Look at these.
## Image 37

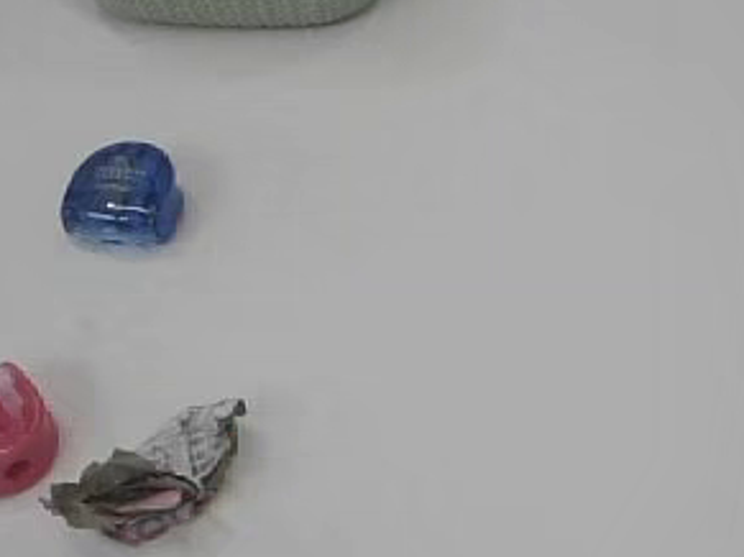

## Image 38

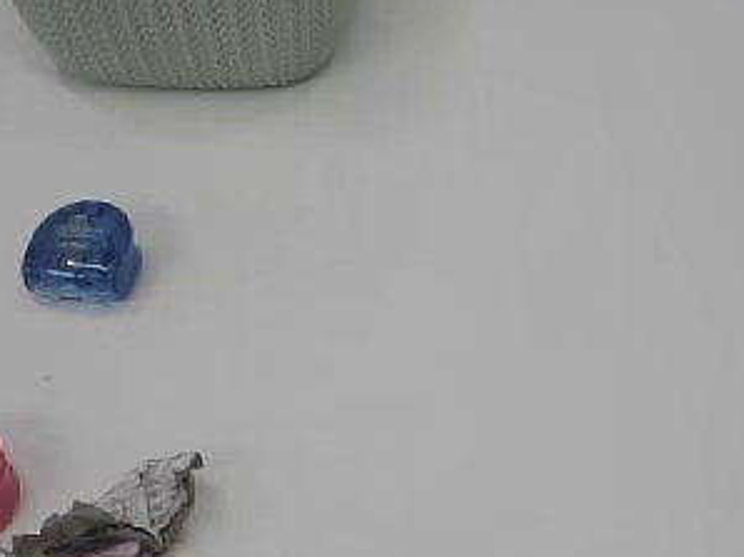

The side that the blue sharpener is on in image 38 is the left.
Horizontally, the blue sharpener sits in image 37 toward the left.
